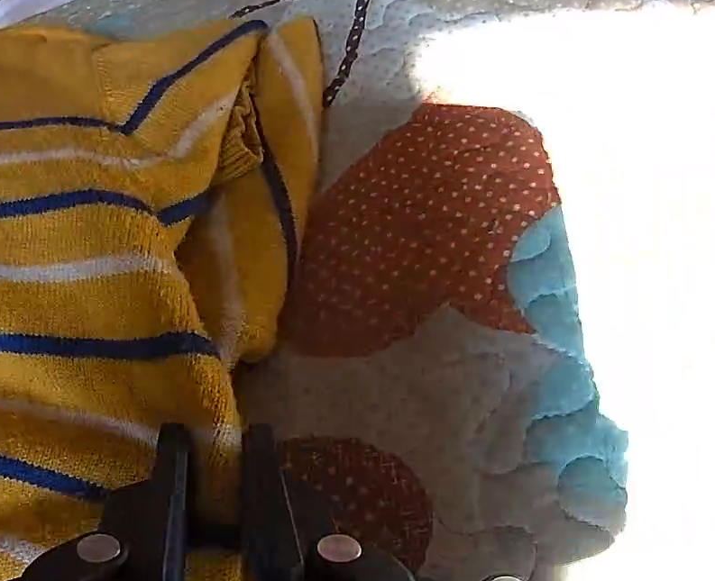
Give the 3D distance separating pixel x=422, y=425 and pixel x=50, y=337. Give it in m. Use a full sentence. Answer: The real-world distance between pixel x=422, y=425 and pixel x=50, y=337 is approximately 0.101 metres.
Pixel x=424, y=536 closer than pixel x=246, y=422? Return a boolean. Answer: true
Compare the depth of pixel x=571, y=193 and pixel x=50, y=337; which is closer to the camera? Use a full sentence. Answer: Of pixel x=571, y=193 and pixel x=50, y=337, nearest the camera position is pixel x=50, y=337.
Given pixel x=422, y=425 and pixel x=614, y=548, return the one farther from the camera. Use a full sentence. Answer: Ranking pixel x=422, y=425 and pixel x=614, y=548 by depth, the farther comes out as pixel x=422, y=425.
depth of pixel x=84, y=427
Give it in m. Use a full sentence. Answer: The photo places pixel x=84, y=427 at a depth of 0.121 metres.
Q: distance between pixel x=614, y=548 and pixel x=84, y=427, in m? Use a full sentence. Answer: Measured in 3D, the distance from pixel x=614, y=548 to pixel x=84, y=427 is 0.137 metres.
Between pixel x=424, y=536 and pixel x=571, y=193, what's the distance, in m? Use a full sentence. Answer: A straight line from pixel x=424, y=536 to pixel x=571, y=193 would be 0.112 metres long.
